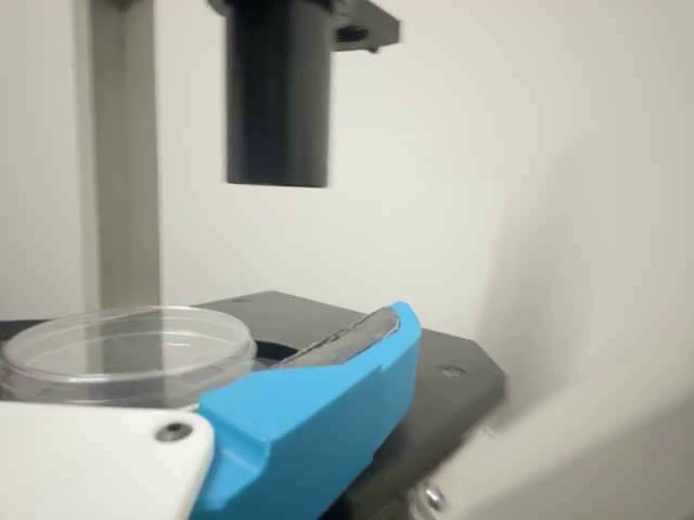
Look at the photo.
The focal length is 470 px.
What's the straight distance from the spot at (475,44) over to the spot at (598,119) in inches? Answer: 4.7 inches
Need to know if the spot at (499,334) is further from the camera than the spot at (566,28). Answer: yes
I want to know how far the spot at (581,51) is from the camera. I need it in inches. Answer: 14.7 inches
Any idea how far the spot at (500,329) is from the spot at (566,28) in inches? Answer: 10.1 inches
Give me the depth of the spot at (500,329). I need it in inches. Answer: 17.2 inches
Can you estimate how far the spot at (581,51) is from the spot at (499,334) in inches? Answer: 9.6 inches
Find the depth of the spot at (512,111). I need it in inches. Answer: 15.8 inches
